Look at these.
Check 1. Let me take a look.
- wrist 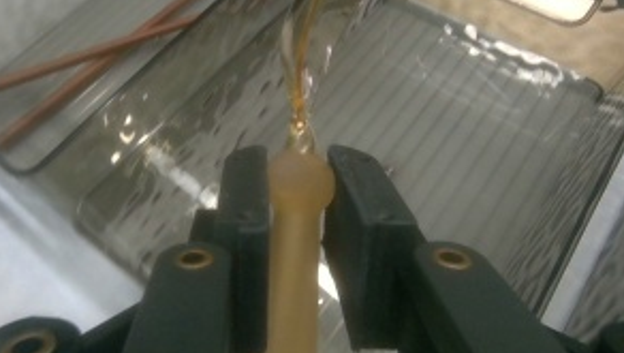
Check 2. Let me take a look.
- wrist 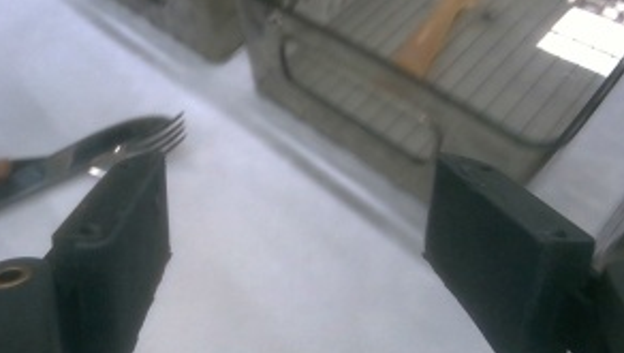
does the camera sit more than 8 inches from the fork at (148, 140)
Yes
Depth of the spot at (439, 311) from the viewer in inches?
8.0 inches
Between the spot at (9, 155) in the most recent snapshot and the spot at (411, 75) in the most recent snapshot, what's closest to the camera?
The spot at (411, 75) in the most recent snapshot
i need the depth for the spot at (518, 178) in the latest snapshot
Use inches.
6.8 inches
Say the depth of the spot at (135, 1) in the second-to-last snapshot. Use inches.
12.8 inches
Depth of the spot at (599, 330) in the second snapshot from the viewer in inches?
2.7 inches
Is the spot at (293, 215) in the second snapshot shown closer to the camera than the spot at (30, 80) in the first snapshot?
Yes
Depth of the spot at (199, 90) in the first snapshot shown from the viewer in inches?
9.4 inches
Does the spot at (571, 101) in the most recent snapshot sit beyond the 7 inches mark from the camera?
Yes
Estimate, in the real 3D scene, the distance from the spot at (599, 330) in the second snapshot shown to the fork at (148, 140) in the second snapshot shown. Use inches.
8.7 inches
